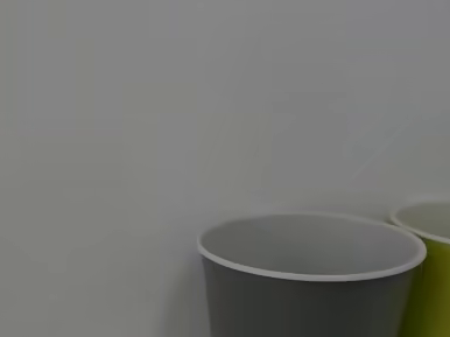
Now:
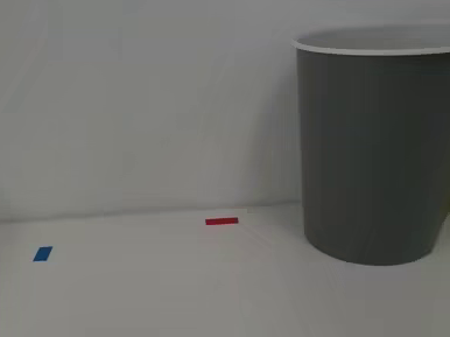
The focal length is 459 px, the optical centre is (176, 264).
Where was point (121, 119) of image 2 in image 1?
[8, 308]
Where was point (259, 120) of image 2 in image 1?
[166, 307]
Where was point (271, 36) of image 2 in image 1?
[174, 225]
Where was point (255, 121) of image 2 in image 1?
[162, 308]
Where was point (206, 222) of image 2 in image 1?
out of view
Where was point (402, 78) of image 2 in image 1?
[317, 303]
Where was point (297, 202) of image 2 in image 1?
out of view
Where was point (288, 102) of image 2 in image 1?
[196, 288]
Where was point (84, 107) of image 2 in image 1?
out of view
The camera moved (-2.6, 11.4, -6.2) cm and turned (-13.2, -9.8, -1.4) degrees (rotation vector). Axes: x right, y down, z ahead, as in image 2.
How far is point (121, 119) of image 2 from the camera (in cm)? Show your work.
Same point in image 1: (8, 308)
Lens distortion: small
With the camera's turn undone = (8, 308) rotated by (13.2, 9.8, 1.4) degrees = (92, 199)
Shift in y = 199 - 119 = 80 px
Pixels from centre = 199 - 264 = -65 px
Depth = (focal length × move down - pixels from centre × move ahead) / shift = (459 × 11.4 - (-65) × (-6.2)) / 80 = (5232.6 - 403) / 80 = 4829.6 / 80 = 60.4 cm
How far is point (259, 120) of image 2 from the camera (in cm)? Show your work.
Same point in image 1: (166, 307)
Lens distortion: small
With the camera's turn undone = (166, 307) rotated by (13.2, 9.8, 1.4) degrees = (246, 201)
Shift in y = 201 - 120 = 81 px
Pixels from centre = 201 - 264 = -63 px
Depth = (focal length × move down - pixels from centre × move ahead) / shift = (459 × 11.4 - (-63) × (-6.2)) / 81 = (5232.6 - 390.6) / 81 = 4842 / 81 = 59.8 cm
